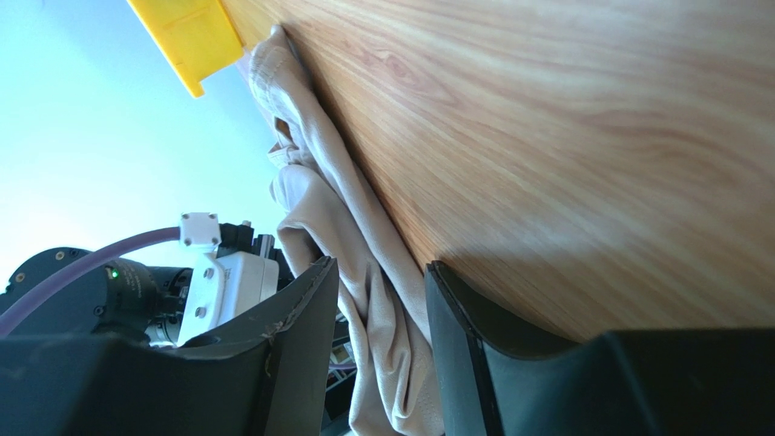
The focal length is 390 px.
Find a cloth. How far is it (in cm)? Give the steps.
Position in the image: (337, 224)
Edge pixels: (286, 258), (389, 218)
Apparent size = √((389 - 286)² + (258 - 218)²) = 110 px
Real size ≈ 4.9 cm
Distance from the camera = focal length × real size / apparent size = 390 × 4.9 / 110 = 17.4 cm
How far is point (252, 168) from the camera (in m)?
0.852
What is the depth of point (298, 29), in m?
0.150
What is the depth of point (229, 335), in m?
0.075
